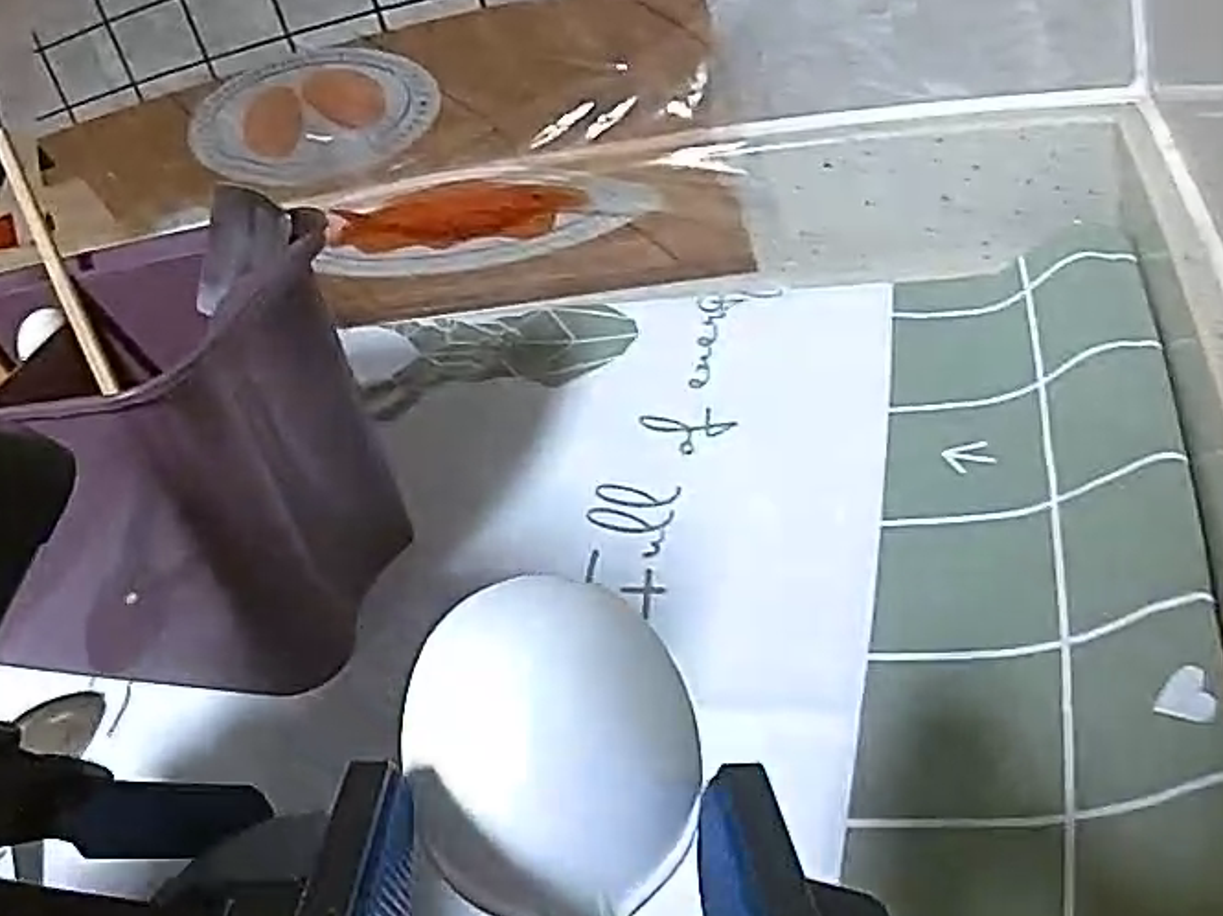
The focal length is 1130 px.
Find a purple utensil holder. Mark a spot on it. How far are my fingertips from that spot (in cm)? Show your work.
Where the fingertips would meet: at (565, 818), depth ≈ 12.9 cm
Purple utensil holder: at (238, 508), depth ≈ 27.4 cm
Ahead = object depth − fingertip depth = 27.4 − 12.9 = 14.5 cm
Right of the fingertips ≈ -8.0 cm
Down from the fingertips ≈ -3.6 cm
Straight-line distance = √(ahead² + right² + down²) = √(14.5² + (-8.0)² + (-3.6)²) = 16.9 cm
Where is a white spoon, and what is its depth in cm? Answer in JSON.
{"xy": [554, 749], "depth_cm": 12.2}
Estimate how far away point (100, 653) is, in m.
0.329
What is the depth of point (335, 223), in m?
0.445
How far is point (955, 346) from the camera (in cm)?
34.2
